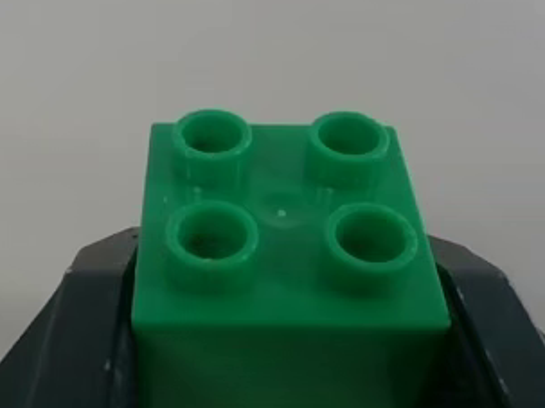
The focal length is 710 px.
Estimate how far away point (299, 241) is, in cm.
7.7
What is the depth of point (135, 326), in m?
0.070
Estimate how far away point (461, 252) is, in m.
0.080
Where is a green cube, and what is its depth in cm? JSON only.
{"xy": [285, 295], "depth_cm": 7.2}
